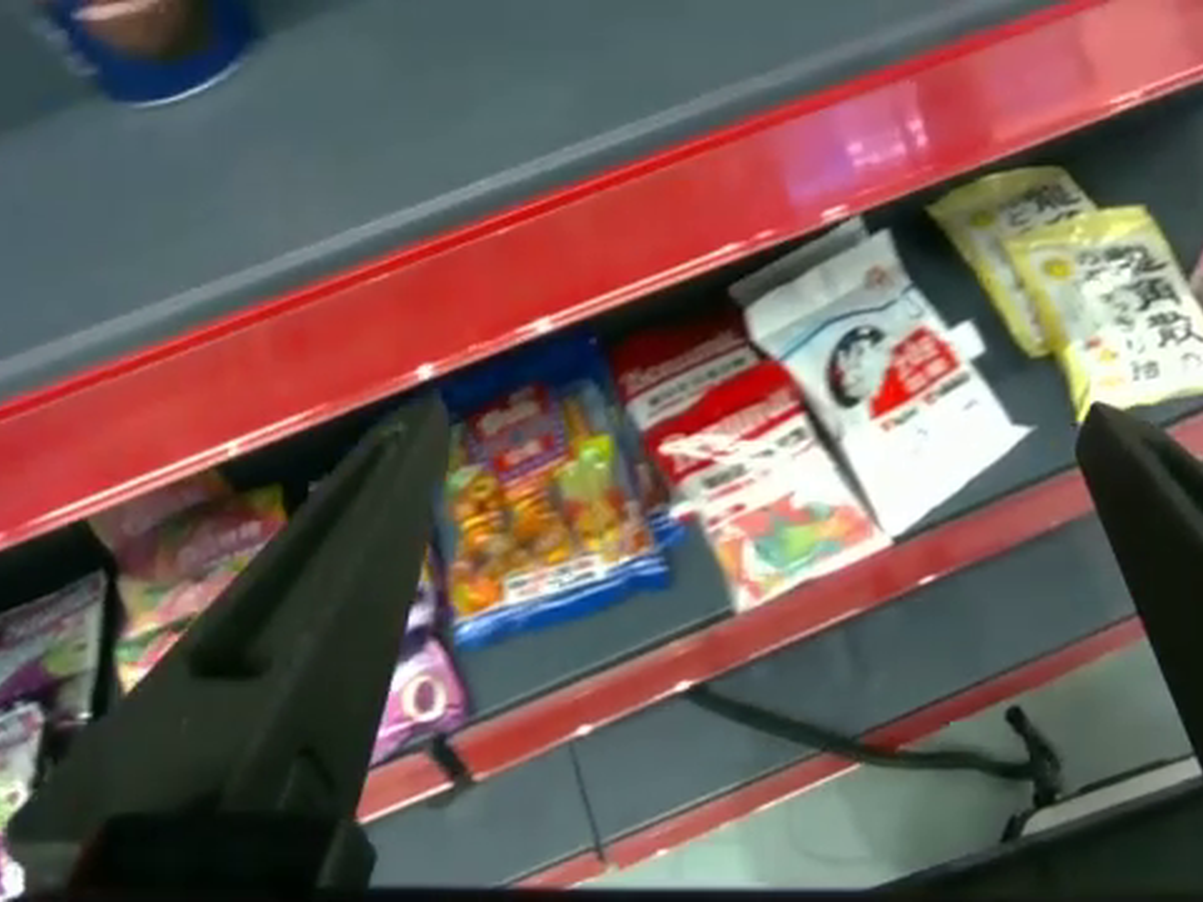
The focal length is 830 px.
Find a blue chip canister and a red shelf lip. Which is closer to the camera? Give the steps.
Blue chip canister: at (154, 48), depth ≈ 29.3 cm
Red shelf lip: at (344, 342), depth ≈ 25.4 cm
Compare the depths: 25.4 < 29.3
Closer to the camera: red shelf lip
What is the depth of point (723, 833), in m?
0.969
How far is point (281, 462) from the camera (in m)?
0.718
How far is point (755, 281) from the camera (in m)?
0.712
